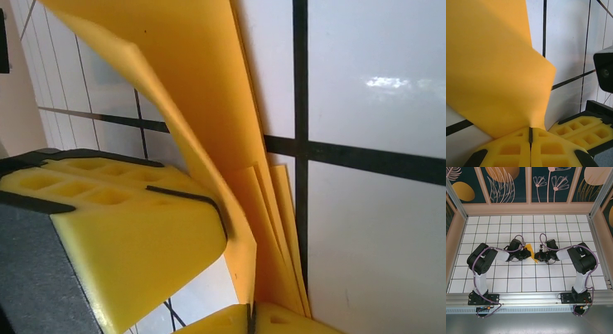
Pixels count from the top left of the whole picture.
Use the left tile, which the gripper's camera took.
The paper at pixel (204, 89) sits 6 centimetres from the gripper's fingertips.
